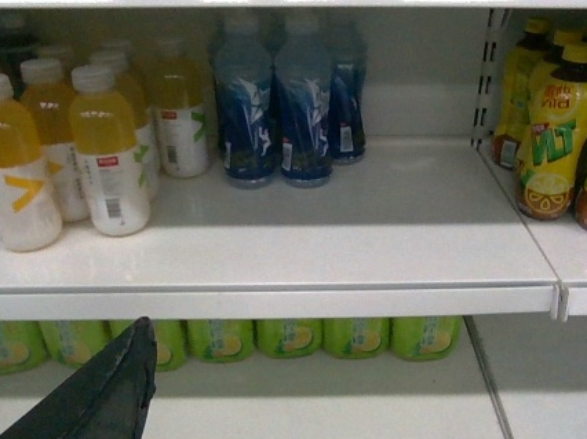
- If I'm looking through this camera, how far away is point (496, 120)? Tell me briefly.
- About 0.811 m from the camera.
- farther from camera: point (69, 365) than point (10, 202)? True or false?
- true
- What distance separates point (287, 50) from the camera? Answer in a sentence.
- I'd say 0.656 m.
